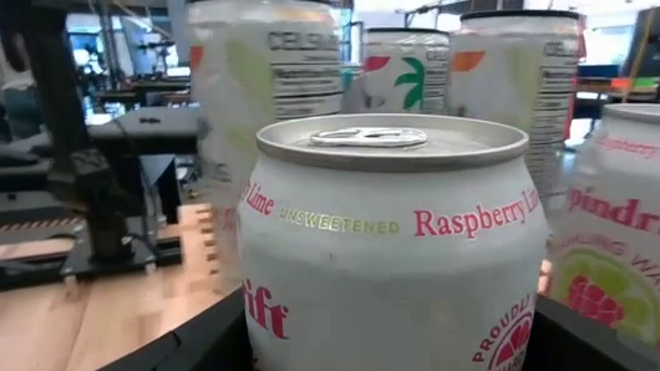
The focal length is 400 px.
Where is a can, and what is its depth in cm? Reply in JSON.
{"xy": [514, 47], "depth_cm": 16.8}
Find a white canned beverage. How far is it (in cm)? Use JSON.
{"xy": [392, 224], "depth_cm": 6.1}
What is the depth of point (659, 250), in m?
0.116
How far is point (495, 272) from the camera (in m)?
0.065
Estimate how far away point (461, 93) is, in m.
0.186
